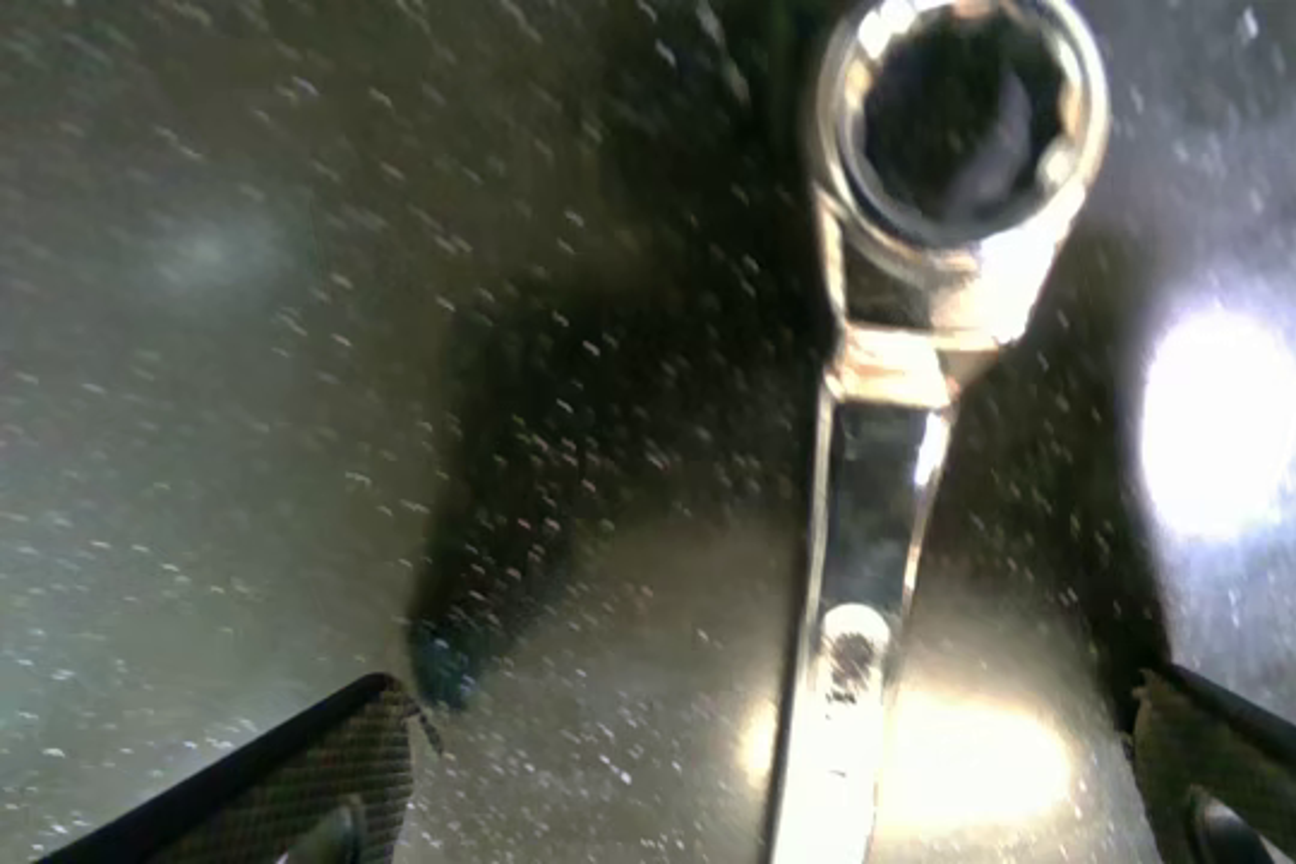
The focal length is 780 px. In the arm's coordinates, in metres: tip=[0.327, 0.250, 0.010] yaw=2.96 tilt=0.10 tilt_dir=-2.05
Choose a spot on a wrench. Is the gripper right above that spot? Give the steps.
Wrench: pixel (870, 541)
Going straight down, the gripper lands at: (753, 710)
Gap right in the image ~ 0.012 m
Gap up in the image ~ 0.027 m
Image right, in the arm's axes = (cos(yaw), sin(yaw)) = (cos(2.96), sin(2.96)) = (-0.984, 0.181)
Image up, in the arm's axes = (-sin(yaw), cos(yaw)) = (-0.181, -0.984)
Move = gap right * image right + gap up * image up = 0.012 * (-0.984, 0.181) + 0.027 * (-0.181, -0.984) = (-0.017, -0.024) m
Target = tip + move = (0.327, 0.250) + (-0.017, -0.024) = (0.310, 0.226) m
Distance to move = sqrt((-0.017)**2 + (-0.024)**2) = 0.029 m
Lined up (within 0.02 m)? 0.029 >= 0.02, so no
